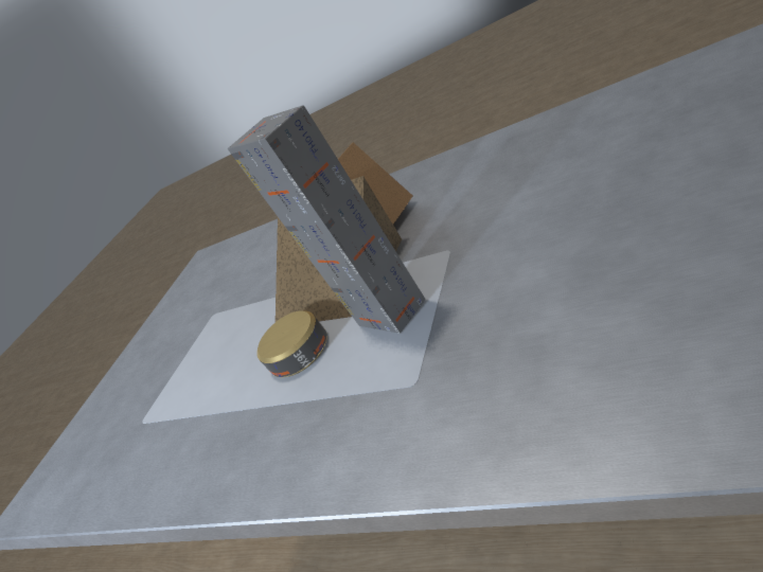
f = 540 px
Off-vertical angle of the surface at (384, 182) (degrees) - 25°
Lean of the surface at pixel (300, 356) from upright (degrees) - 0°
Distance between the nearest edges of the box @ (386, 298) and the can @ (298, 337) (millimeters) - 44 mm
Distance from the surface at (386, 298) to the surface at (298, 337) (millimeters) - 125 mm
